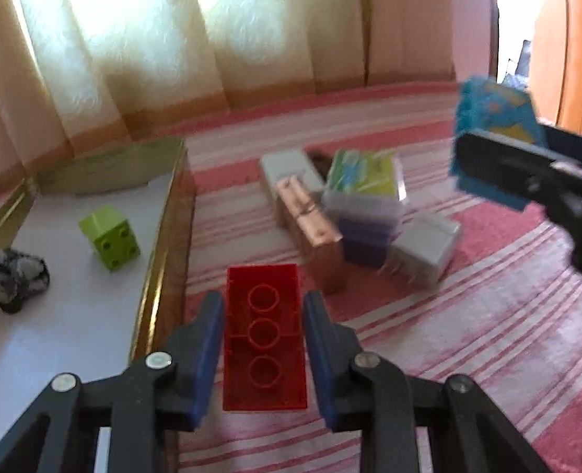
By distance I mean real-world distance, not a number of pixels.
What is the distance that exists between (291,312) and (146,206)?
204 millimetres

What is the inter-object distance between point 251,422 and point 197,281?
0.104m

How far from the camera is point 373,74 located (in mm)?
521

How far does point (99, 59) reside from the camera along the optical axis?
348 millimetres

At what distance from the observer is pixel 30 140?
34.0cm

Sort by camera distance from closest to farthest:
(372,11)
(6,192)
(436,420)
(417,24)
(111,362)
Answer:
(436,420), (111,362), (6,192), (372,11), (417,24)

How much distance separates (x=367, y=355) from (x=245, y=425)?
8.7 centimetres

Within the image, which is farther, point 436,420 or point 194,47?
point 194,47

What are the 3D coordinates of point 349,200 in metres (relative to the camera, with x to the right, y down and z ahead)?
(0.036, -0.022, 0.194)

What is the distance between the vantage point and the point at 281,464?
11.6cm

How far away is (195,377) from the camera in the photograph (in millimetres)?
75

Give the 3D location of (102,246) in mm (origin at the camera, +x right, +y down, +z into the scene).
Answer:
(-130, 9, 193)

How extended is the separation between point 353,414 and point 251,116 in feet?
1.464

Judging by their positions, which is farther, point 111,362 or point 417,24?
point 417,24

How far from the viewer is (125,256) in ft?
0.697

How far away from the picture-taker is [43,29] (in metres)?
0.249

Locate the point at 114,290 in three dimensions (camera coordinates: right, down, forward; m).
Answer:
(-0.122, 0.039, 0.195)

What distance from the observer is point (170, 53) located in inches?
14.38

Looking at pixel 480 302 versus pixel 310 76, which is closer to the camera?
pixel 480 302

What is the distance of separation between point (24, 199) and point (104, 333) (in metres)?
0.212

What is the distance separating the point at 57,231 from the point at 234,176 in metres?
0.187

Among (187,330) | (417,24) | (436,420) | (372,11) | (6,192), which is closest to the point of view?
(436,420)

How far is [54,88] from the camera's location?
0.313 metres
